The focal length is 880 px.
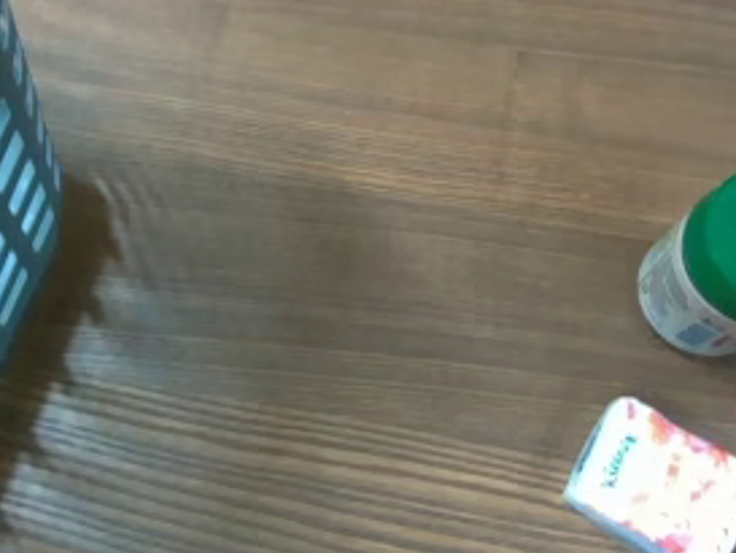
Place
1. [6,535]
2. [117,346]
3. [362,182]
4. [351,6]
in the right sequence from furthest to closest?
[351,6], [362,182], [117,346], [6,535]

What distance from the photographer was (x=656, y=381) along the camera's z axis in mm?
439

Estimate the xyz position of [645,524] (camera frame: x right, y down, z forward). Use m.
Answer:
(0.124, 0.111, 0.390)

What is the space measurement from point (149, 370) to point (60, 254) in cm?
7.8

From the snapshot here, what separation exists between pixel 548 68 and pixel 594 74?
0.085 feet

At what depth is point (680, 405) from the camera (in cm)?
43.6

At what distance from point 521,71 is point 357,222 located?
13.1cm

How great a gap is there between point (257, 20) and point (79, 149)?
124 millimetres

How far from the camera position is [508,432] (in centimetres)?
42.6

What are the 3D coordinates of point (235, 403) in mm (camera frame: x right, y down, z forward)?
(-64, 62, 423)

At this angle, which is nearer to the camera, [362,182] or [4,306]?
[4,306]

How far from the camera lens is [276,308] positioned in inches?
17.34

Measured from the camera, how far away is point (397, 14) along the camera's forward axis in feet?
1.651

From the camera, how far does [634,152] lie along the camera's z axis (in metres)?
0.482

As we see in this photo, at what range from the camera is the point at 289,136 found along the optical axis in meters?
0.473

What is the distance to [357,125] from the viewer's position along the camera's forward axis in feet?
1.567

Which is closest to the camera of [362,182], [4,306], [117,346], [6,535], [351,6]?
[4,306]

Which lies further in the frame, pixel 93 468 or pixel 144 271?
pixel 144 271

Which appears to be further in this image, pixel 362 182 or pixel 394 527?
pixel 362 182

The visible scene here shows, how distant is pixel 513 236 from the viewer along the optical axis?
1.513 feet

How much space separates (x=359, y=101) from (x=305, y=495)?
0.699ft

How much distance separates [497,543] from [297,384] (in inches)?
4.78

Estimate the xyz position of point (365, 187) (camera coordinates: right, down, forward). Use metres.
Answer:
(-0.002, -0.047, 0.466)
